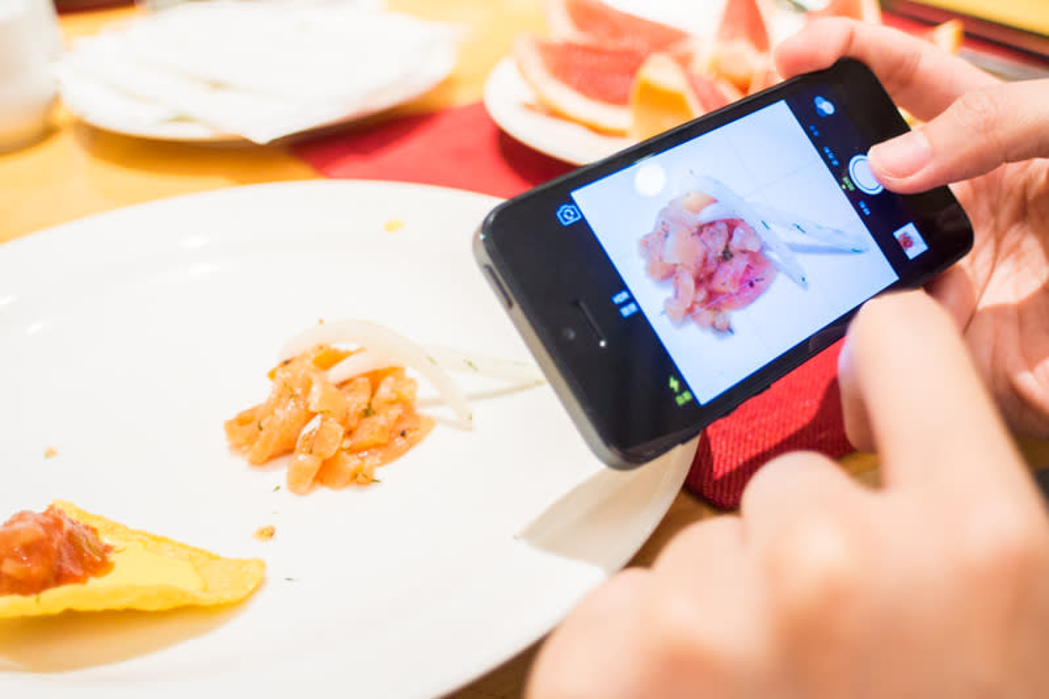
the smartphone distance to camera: 296 mm
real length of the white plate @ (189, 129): 165 mm
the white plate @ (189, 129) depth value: 446 mm
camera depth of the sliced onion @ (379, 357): 332 mm
